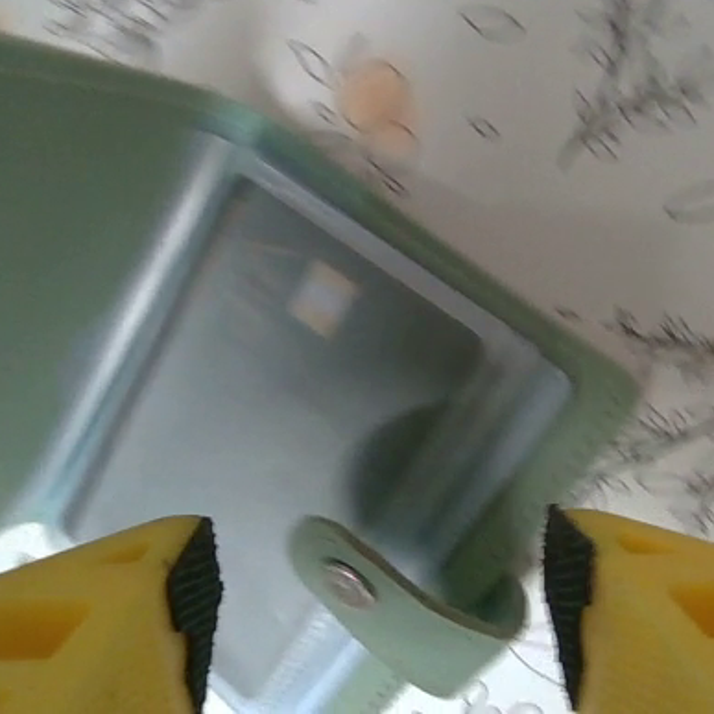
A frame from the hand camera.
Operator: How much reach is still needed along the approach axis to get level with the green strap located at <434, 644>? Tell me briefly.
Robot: Something like 0.9 centimetres.
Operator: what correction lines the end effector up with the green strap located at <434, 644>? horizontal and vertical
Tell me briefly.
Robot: 0.9 centimetres to the right and 3.2 centimetres down should do it.
